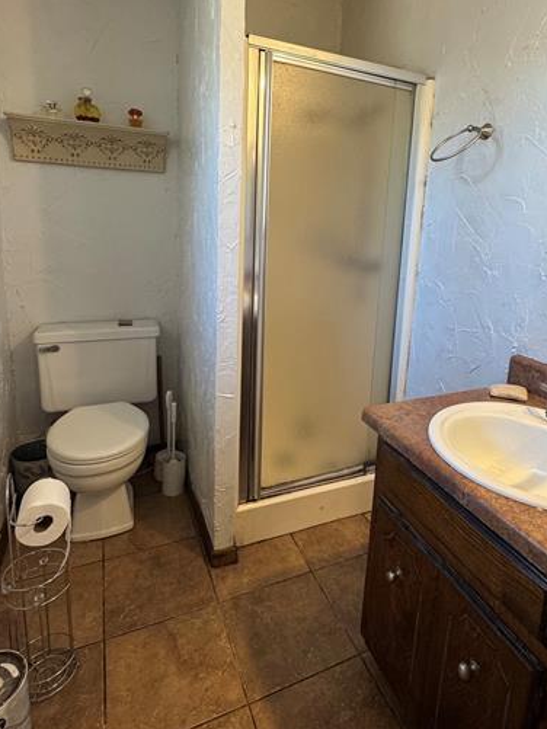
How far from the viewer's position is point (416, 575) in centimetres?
105

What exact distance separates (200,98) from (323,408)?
4.24 feet

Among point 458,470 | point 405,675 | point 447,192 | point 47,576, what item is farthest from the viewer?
point 47,576

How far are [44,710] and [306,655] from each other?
2.31ft

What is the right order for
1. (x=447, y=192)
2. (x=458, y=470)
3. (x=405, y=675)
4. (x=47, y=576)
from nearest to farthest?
(x=458, y=470), (x=405, y=675), (x=447, y=192), (x=47, y=576)

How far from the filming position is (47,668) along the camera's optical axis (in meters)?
1.48

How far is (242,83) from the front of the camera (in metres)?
1.22

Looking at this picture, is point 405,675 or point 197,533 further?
point 197,533

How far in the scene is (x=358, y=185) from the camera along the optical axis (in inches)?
63.0

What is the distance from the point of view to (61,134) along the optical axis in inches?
72.5

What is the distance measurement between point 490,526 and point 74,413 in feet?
5.53

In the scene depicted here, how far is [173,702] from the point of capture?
4.51 feet

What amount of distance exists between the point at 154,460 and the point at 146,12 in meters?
2.08

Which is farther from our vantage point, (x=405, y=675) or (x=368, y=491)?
(x=368, y=491)

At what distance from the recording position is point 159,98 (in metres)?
1.95

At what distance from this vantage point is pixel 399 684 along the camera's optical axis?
118 cm

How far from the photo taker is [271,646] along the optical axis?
1504mm

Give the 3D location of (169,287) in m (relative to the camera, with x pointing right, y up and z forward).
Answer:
(-0.51, 0.41, 2.24)

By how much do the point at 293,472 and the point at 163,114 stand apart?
1.73m

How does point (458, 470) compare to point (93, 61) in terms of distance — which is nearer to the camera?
point (458, 470)

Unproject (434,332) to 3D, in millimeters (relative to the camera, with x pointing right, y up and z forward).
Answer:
(625, 132, 1634)

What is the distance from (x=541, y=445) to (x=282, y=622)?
3.37 feet

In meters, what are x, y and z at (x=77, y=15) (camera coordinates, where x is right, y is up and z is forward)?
(-0.83, 1.50, 1.76)
